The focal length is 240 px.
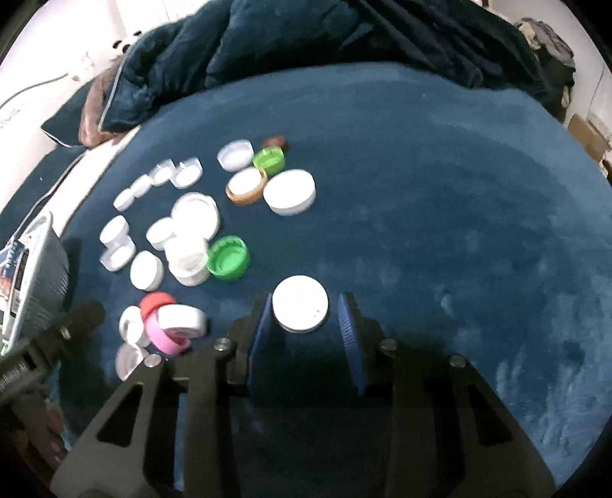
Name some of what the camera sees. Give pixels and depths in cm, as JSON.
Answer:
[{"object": "white cap", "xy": [300, 308], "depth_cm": 12.1}, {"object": "red cap", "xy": [154, 302], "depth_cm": 12.5}, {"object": "blanket", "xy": [459, 229], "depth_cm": 13.9}, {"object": "pink cap", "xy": [166, 340], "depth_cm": 11.3}]

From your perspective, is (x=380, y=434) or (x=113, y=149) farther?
(x=113, y=149)

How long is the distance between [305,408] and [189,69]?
2.483 feet

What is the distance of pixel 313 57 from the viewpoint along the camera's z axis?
1.367 feet

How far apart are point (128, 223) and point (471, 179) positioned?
36.8cm

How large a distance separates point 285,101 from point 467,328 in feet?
1.230

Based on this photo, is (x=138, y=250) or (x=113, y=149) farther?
(x=113, y=149)

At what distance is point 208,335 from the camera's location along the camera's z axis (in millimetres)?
131

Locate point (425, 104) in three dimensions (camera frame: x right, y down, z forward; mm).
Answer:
(177, -199, 258)

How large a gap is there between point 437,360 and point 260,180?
0.602 feet

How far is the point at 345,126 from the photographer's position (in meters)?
0.244

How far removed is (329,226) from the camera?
0.163m

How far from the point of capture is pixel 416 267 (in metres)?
0.131

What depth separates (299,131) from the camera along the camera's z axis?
256mm

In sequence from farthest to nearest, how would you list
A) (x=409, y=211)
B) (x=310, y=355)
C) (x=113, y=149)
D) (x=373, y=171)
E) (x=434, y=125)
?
(x=113, y=149), (x=434, y=125), (x=373, y=171), (x=409, y=211), (x=310, y=355)

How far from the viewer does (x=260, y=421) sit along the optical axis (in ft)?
0.315

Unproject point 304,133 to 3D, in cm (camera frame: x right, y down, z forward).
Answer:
(0.3, -12.7, 25.0)

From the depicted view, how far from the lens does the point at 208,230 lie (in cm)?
17.3
